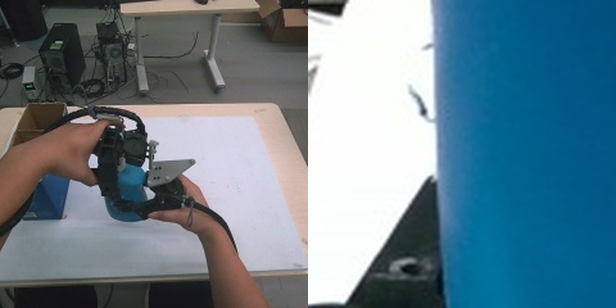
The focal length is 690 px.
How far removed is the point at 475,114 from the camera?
2.20 inches

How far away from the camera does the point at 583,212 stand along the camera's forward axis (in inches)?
2.02

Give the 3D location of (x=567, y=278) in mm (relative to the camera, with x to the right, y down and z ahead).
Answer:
(9, 10, 55)

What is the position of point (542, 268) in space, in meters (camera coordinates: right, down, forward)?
(0.007, 0.010, 0.056)

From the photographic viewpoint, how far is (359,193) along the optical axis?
32.9 cm

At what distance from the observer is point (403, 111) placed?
1.263 ft

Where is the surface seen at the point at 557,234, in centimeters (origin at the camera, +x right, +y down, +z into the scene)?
(0.8, 0.6, 5.3)

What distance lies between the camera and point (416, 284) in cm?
8.2

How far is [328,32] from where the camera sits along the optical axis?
185.8cm

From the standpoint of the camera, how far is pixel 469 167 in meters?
0.059

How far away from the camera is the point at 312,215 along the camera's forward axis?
31.8 cm

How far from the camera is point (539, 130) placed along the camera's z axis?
0.167 ft
